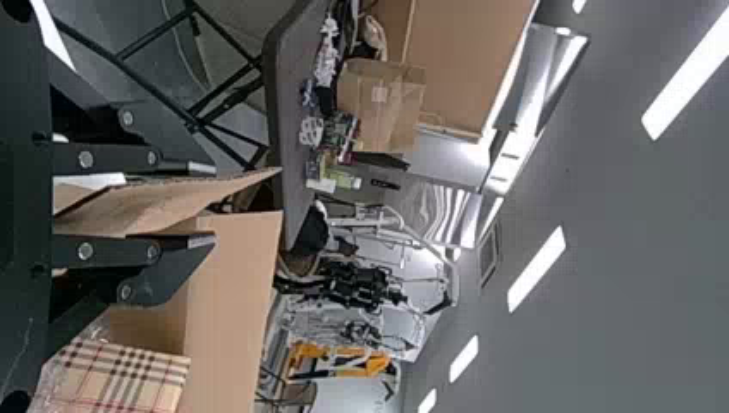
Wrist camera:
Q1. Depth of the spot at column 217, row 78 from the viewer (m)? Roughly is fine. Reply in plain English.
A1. In camera coordinates, the spot at column 217, row 78 has a depth of 2.12 metres.

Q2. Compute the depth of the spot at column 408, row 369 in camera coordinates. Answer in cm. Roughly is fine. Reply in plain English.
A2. From where the picture was taken, the spot at column 408, row 369 is about 805 centimetres away.

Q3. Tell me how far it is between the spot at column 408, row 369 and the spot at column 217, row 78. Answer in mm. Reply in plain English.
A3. Measured point to point, the spot at column 408, row 369 and the spot at column 217, row 78 are 7540 millimetres apart.

